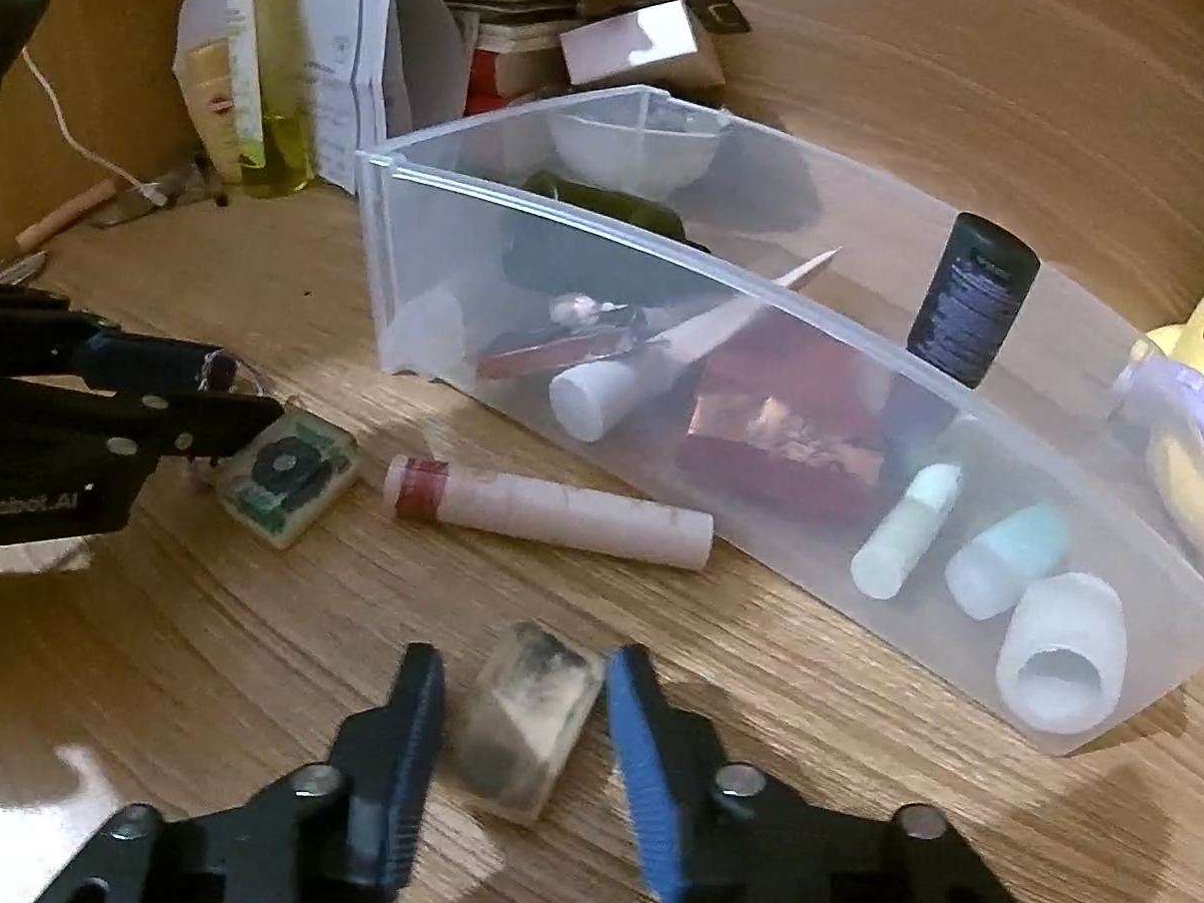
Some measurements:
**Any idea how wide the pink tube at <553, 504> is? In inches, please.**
0.6

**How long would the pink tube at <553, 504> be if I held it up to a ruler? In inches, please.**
3.3

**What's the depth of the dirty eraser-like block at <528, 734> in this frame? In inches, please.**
4.5

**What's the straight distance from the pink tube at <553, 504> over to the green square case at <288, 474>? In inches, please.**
2.8

